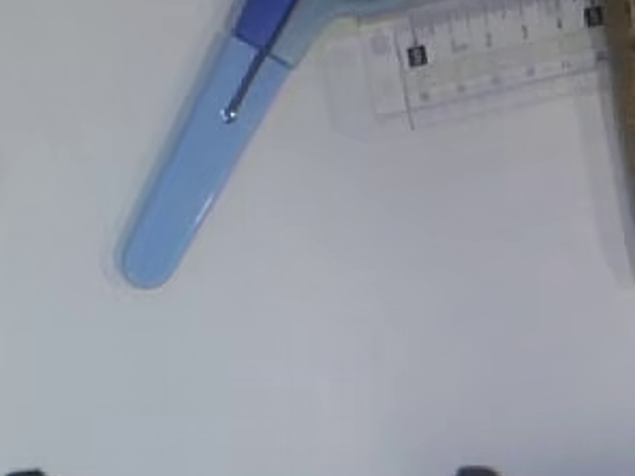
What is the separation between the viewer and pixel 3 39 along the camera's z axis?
259 millimetres

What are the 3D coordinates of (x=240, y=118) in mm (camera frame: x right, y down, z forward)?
(-20, -31, 271)

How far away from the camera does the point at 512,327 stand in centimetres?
30.6

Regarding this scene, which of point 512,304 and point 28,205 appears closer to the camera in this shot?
point 28,205

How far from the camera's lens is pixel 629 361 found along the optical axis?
1.040 ft

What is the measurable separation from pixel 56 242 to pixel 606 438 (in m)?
0.170

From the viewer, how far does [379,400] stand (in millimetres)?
297

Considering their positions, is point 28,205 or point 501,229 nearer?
point 28,205

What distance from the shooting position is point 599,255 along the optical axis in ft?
1.019

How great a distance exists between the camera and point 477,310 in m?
0.302

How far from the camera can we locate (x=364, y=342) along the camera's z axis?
0.294 meters

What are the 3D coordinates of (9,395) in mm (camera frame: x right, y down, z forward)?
(-80, 41, 269)

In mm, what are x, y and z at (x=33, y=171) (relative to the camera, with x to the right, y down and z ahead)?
(-73, -17, 265)

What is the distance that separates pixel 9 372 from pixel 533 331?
5.80 inches

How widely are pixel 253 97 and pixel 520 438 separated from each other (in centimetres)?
12.7

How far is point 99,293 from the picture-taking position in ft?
0.894

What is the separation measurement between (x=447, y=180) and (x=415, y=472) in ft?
0.275

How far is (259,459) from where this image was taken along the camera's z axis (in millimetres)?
289

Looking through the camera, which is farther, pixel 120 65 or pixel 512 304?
pixel 512 304

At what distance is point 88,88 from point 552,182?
132 millimetres

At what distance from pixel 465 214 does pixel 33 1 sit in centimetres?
12.9
